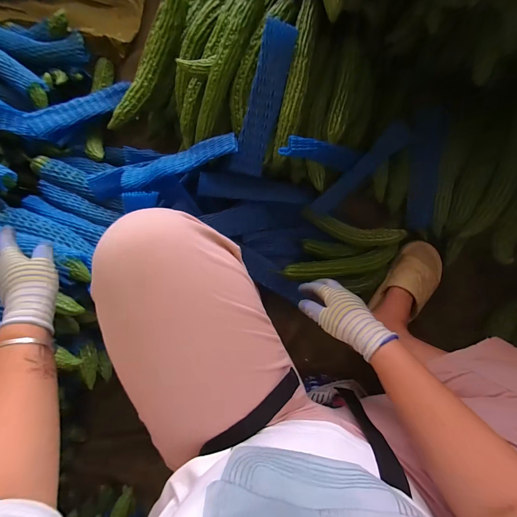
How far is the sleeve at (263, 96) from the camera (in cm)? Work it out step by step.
Edge pixels: (283, 22), (245, 173)
Physical span ≈ 27.2 cm
Span in pixels = √((283 − 245)² + (173 − 22)²) = 156 px
Focal length ≈ 280 px
Depth = focal length × physical span / span in pixels = 280 × 27.2 / 156 = 48.8 cm
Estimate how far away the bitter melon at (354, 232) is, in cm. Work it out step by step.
Edge pixels: (305, 215), (406, 236)
Physical span ≈ 21.4 cm
Span in pixels = √((406 − 305)² + (236 − 215)²) = 103 px
Depth = focal length × physical span / span in pixels = 280 × 21.4 / 103 = 58.2 cm
